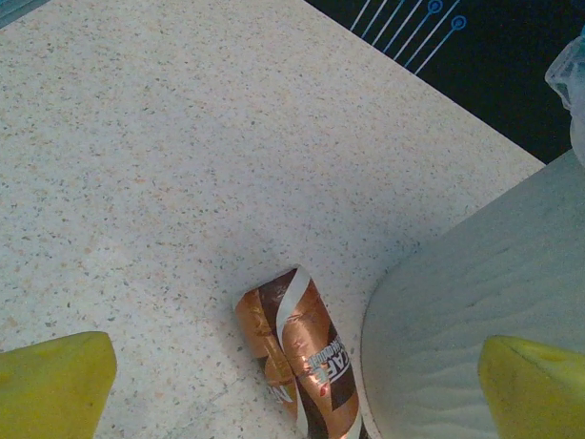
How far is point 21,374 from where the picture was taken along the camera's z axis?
0.225 feet

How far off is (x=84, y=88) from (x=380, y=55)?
381 mm

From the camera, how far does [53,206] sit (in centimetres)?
26.7

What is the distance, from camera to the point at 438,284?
0.821 ft

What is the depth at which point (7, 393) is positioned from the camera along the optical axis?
6.3cm

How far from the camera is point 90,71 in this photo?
1.071 feet

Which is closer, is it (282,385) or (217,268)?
(282,385)

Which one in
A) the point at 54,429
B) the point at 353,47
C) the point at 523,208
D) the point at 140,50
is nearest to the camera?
the point at 54,429

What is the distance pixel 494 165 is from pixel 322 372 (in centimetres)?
41.3

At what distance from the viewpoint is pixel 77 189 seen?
279mm

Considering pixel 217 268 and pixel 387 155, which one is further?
pixel 387 155

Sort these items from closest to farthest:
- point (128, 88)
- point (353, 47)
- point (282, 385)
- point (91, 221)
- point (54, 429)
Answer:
point (54, 429) → point (282, 385) → point (91, 221) → point (128, 88) → point (353, 47)

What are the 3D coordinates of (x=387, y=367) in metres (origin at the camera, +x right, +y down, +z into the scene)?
(0.070, 0.110, 0.274)

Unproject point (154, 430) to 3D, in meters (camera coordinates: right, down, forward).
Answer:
(-0.087, 0.133, 0.232)

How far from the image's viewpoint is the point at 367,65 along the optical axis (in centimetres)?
49.3

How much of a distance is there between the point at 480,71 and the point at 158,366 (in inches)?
20.30

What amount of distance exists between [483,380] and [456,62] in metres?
0.51

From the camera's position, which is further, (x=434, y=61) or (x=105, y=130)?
(x=434, y=61)

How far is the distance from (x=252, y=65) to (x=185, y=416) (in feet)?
1.13

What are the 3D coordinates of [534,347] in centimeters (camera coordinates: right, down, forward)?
(5.3, 2.8, 8.1)

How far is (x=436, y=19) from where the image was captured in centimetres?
46.6

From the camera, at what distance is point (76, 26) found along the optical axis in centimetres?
34.2

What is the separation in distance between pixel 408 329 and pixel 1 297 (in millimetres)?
271
